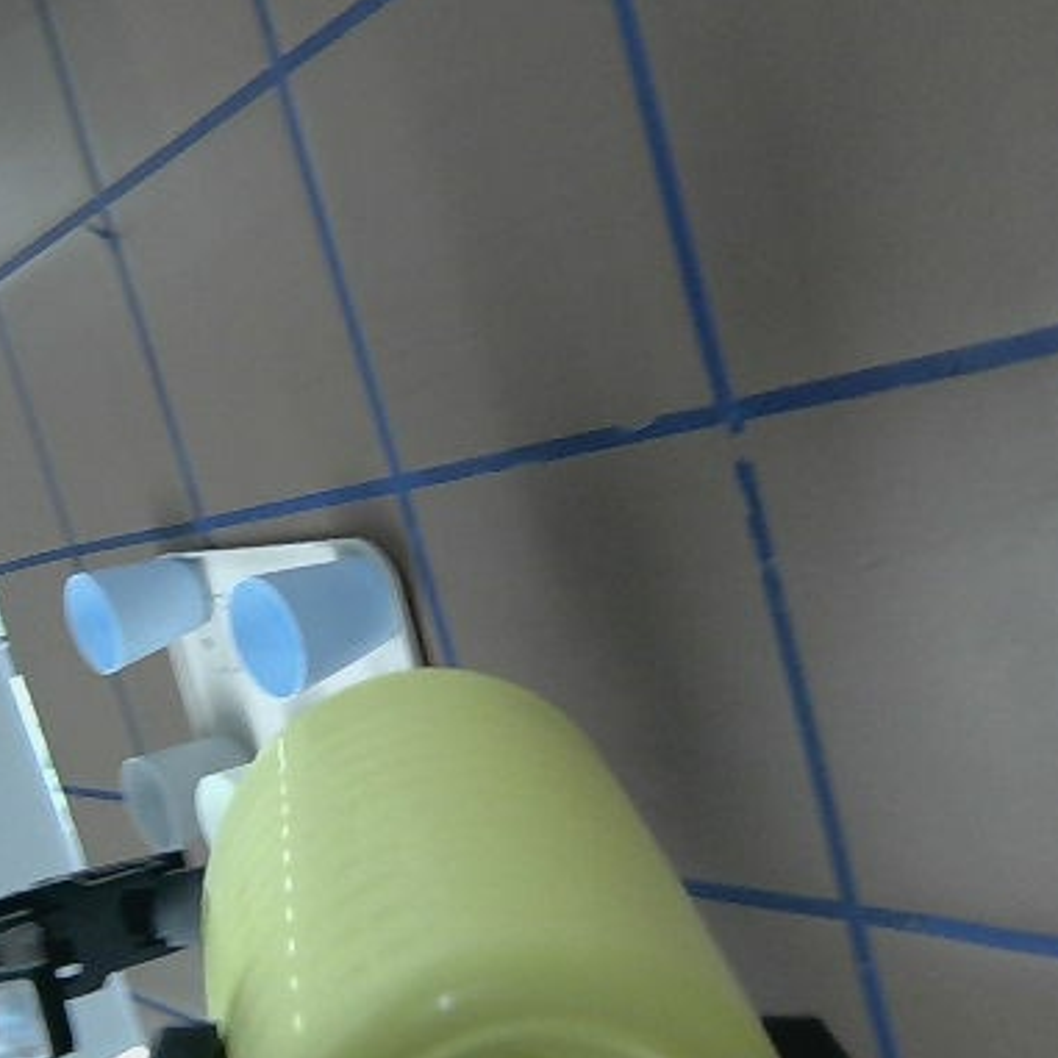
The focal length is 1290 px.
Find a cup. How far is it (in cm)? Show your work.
Location: (306, 623)
Edges: (237, 648), (395, 595)
Apparent span = sqrt((395 - 237)**2 + (648 - 595)**2) = 167 px
Physical span ~ 10.2 cm
Distance from the camera = focal length * physical span / apparent span = 1290 * 10.2 / 167 = 78.8 cm
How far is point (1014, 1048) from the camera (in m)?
0.551
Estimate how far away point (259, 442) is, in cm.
85.7
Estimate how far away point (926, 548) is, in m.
0.510
